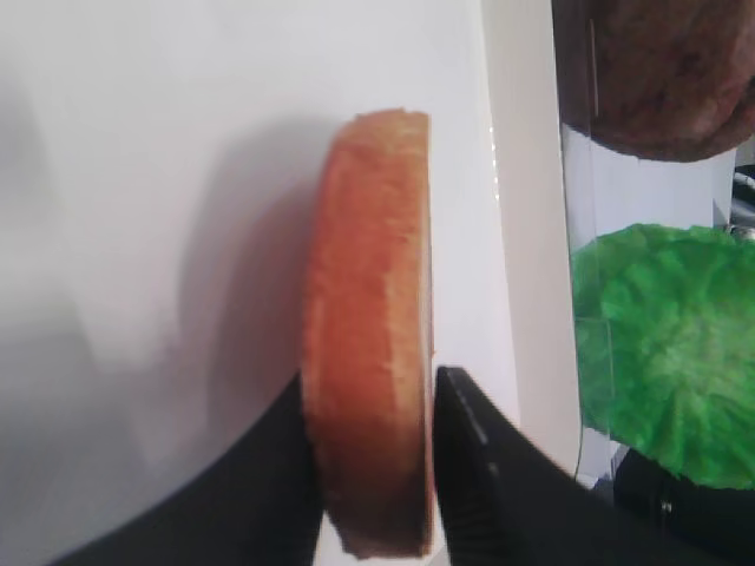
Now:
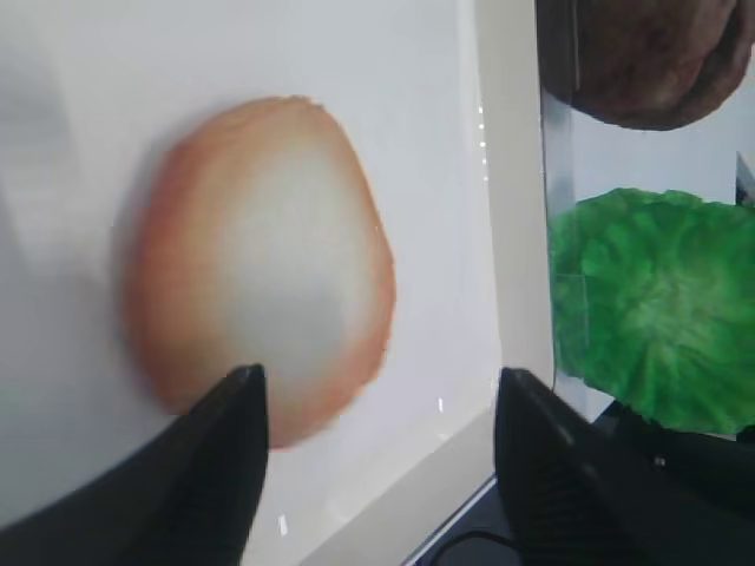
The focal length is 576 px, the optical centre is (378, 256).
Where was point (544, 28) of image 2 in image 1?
[562, 52]
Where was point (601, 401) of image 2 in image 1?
[612, 448]
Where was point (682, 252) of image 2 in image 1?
[713, 293]
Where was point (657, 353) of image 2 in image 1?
[686, 402]
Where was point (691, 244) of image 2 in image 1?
[723, 284]
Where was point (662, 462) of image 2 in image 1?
[668, 508]
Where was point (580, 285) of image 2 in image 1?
[603, 331]
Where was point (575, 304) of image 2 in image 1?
[597, 352]
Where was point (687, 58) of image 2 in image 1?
[727, 84]
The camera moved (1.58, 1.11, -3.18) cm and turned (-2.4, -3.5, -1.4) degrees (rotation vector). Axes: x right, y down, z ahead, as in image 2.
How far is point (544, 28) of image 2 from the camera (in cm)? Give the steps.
Match in image 1: (562, 52)
Lens distortion: small
Corrected for the turn = (562, 52) rotated by (2.4, 3.5, 1.4) degrees = (610, 25)
Shift in x = 610 - 544 = 66 px
Pixels from centre = 610 - 378 = 232 px
Depth = (focal length * move right - pixels from centre * move ahead) / shift = (576 * 1.58 - 232 * (-3.18)) / 66 = (910.08 - (-737.76)) / 66 = 1647.84 / 66 = 25.0 cm
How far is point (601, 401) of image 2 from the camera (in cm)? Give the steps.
Match in image 1: (612, 448)
Lens distortion: small
Corrected for the turn = (612, 448) rotated by (2.4, 3.5, 1.4) degrees = (646, 432)
Shift in x = 646 - 601 = 45 px
Pixels from centre = 646 - 378 = 268 px
Depth = (focal length * move right - pixels from centre * move ahead) / shift = (576 * 1.58 - 268 * (-3.18)) / 45 = (910.08 - (-852.24)) / 45 = 1762.32 / 45 = 39.2 cm
